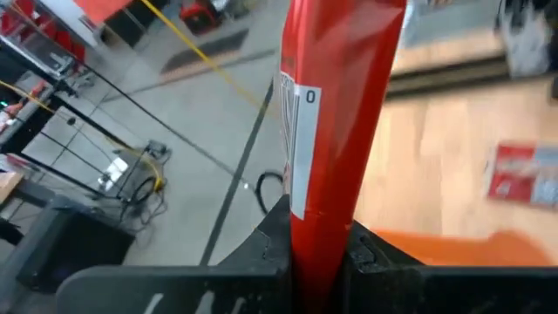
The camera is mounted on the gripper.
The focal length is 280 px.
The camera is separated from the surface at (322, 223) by 0.06 m.
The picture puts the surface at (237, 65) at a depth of 2.95 m.
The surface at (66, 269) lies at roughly 1.75 m from the camera.
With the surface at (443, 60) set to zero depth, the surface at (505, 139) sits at -0.13 m.
